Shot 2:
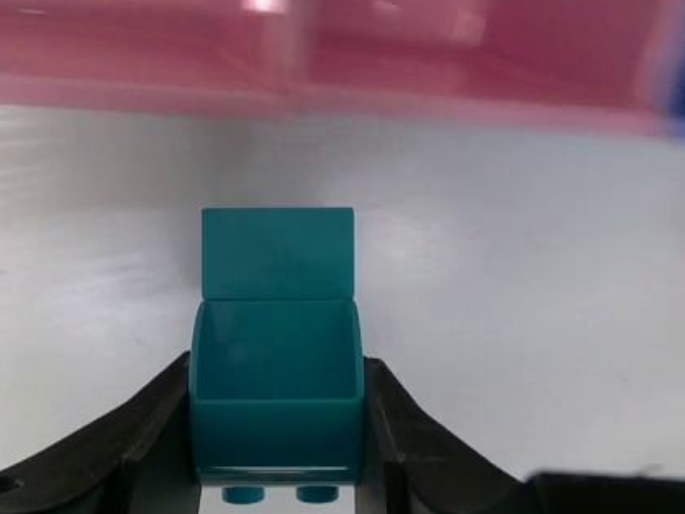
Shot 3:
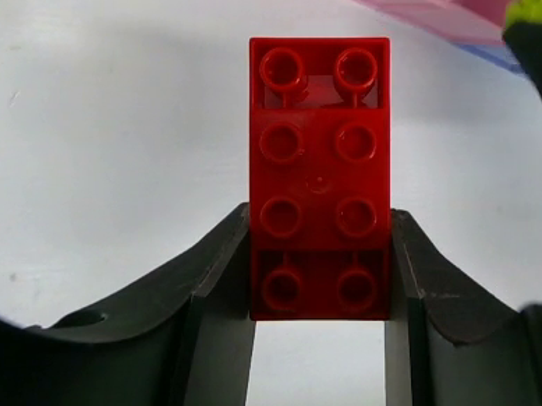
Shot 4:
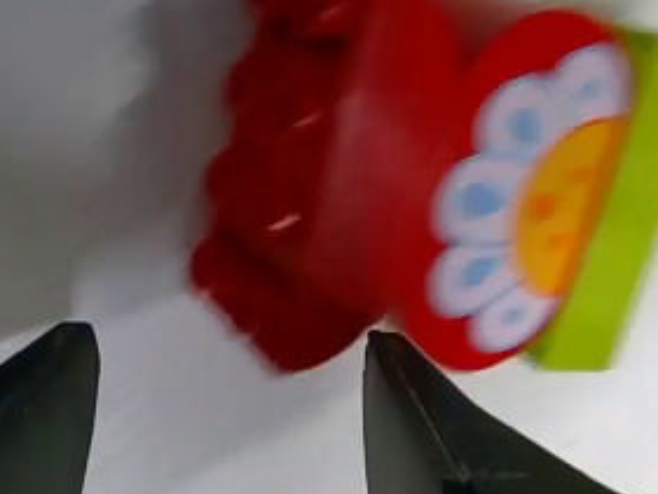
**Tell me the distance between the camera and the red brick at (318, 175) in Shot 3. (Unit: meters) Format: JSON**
{"answer_m": 0.122}

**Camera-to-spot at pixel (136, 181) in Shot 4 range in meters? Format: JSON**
{"answer_m": 0.152}

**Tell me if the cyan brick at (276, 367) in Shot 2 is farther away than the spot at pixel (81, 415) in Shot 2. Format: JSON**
{"answer": false}

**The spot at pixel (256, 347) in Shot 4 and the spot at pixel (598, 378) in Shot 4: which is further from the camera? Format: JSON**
{"answer": "spot at pixel (598, 378) in Shot 4"}

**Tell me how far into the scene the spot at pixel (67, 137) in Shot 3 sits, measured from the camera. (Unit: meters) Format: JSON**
{"answer_m": 0.312}

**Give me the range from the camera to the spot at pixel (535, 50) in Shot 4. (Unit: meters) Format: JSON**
{"answer_m": 0.144}

